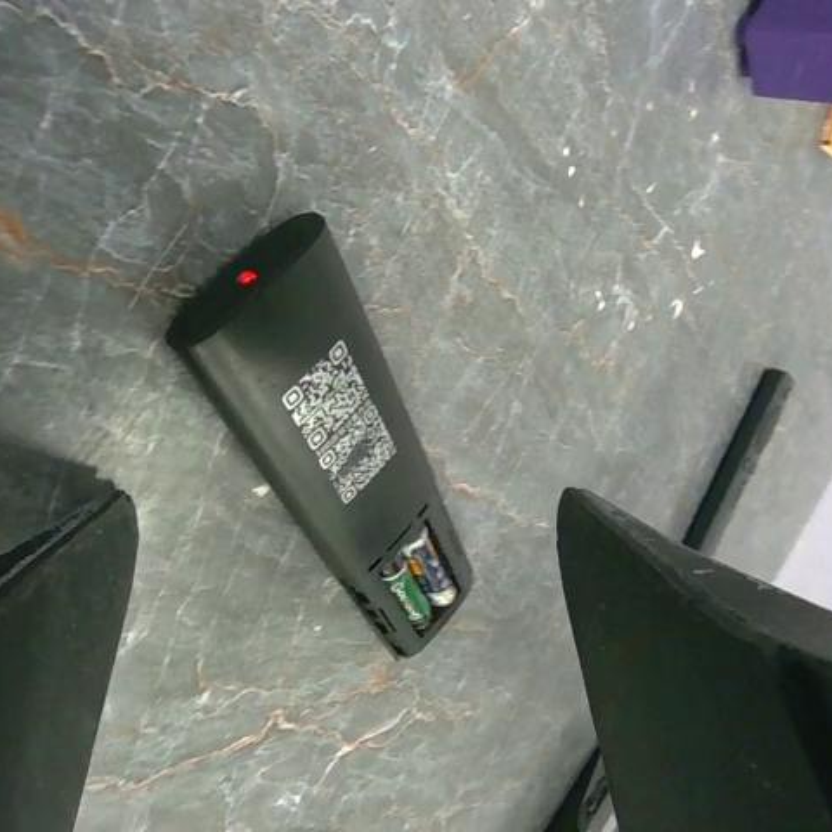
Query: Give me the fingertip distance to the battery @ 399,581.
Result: 0.072 m, roughly.
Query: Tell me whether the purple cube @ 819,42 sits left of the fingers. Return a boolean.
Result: False
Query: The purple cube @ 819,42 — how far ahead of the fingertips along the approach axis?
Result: Still 0.170 m.
